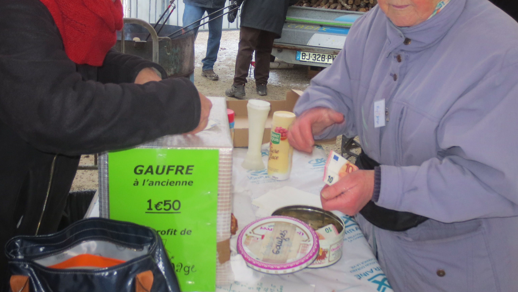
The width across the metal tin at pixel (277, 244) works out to 18 cm.
